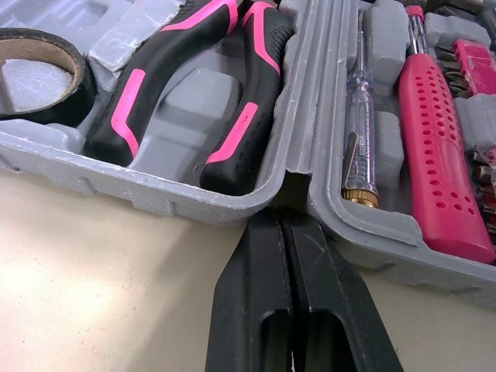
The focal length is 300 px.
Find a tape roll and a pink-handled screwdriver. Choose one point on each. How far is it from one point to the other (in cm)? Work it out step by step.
Tape roll: pixel (36, 74), depth ~ 10.0 cm
Pink-handled screwdriver: pixel (445, 147), depth ~ 10.7 cm
Difference in the image plane ~ 14.3 cm
Depth difference = 10.7 - 10.0 = 0.7 cm
Straight-line distance = sqrt(difference in the image plane**2 + depth difference**2) = sqrt(14.3**2 + 0.7**2) = 14.3 cm
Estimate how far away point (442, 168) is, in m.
0.102
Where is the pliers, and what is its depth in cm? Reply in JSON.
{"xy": [256, 93], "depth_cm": 10.2}
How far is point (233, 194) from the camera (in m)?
0.085
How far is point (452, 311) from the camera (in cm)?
9.4
